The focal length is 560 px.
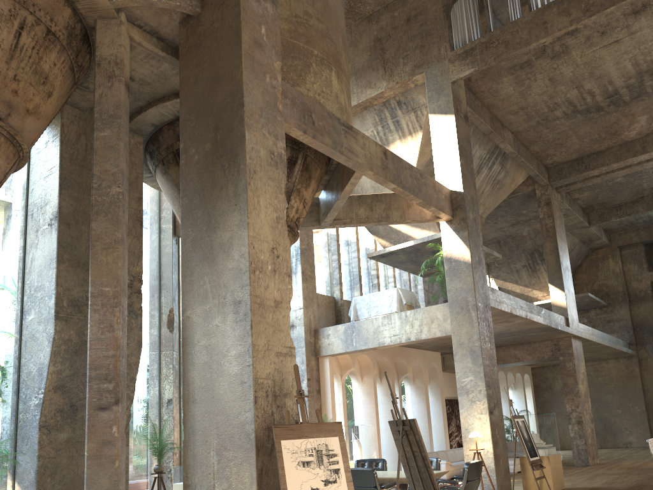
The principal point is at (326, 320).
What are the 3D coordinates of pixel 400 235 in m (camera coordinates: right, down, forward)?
(2.04, -2.37, 15.53)

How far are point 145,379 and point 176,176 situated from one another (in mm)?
37661

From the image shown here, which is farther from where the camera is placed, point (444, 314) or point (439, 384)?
point (439, 384)

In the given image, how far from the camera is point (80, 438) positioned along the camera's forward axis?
7842 mm

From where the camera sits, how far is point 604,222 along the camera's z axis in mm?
21984

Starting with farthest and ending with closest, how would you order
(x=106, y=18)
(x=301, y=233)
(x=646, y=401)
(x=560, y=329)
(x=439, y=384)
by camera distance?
(x=646, y=401)
(x=439, y=384)
(x=560, y=329)
(x=301, y=233)
(x=106, y=18)

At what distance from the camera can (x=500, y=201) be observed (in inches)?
705

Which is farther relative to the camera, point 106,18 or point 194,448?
point 106,18

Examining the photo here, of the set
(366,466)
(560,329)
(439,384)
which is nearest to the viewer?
(366,466)

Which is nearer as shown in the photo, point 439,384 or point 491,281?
point 439,384

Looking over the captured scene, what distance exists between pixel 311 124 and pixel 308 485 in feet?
18.1

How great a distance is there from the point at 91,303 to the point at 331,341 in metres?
8.58

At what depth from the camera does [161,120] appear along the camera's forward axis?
8706 mm

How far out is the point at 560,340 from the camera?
1725 cm

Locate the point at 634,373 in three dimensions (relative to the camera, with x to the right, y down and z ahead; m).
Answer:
(13.20, 2.26, 24.00)

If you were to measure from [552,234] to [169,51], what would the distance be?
45.9 feet

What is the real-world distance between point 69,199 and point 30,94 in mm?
1910

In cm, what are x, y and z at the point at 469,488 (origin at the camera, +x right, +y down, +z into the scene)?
(210, 246, 824)

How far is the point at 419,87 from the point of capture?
43.6 ft

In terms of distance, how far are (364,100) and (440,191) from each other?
381 centimetres

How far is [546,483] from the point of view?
10.9 metres

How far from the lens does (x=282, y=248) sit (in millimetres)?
5952

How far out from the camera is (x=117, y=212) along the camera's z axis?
6119 mm
